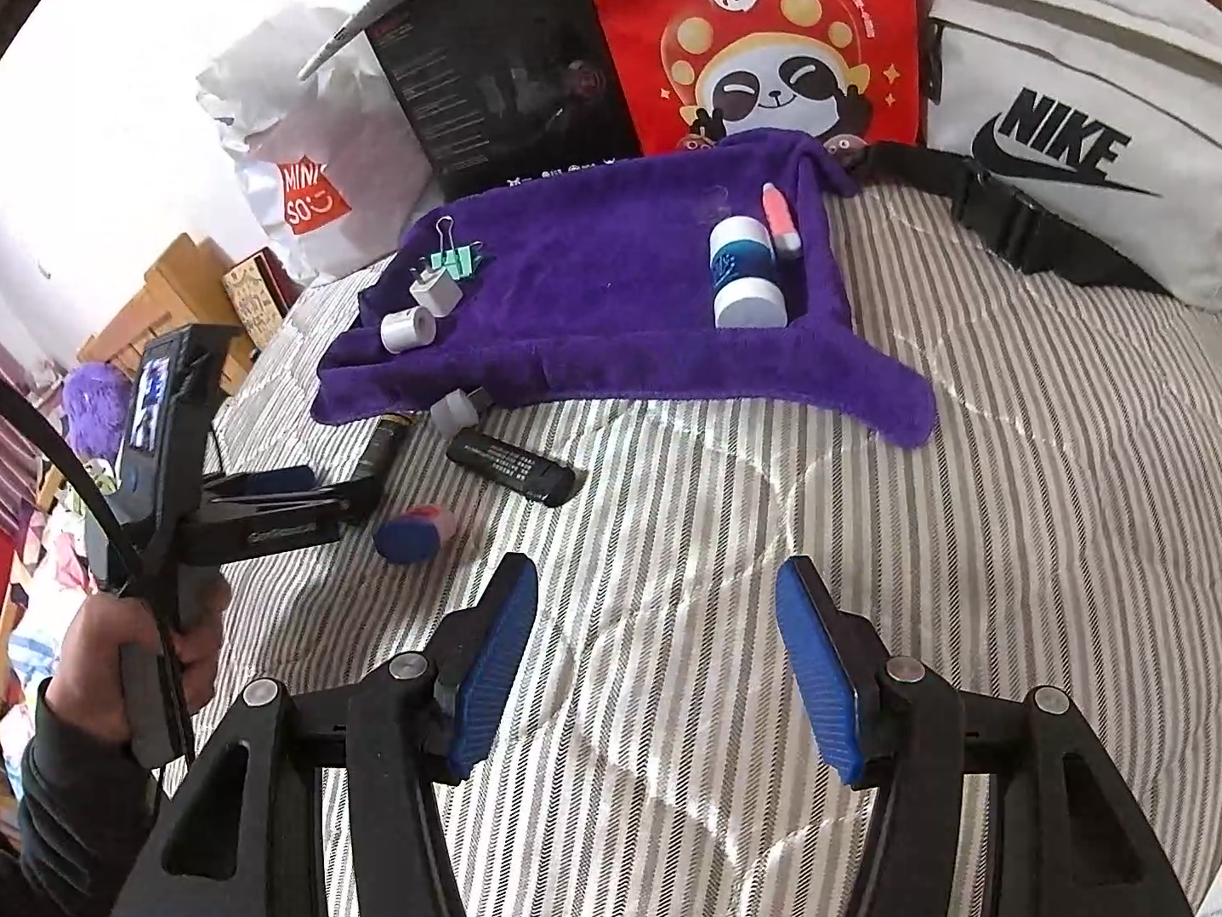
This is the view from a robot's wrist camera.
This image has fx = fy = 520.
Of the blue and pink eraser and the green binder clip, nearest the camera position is the blue and pink eraser.
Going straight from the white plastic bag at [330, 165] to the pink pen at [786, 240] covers 39 cm.
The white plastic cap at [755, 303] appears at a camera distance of 24 cm.
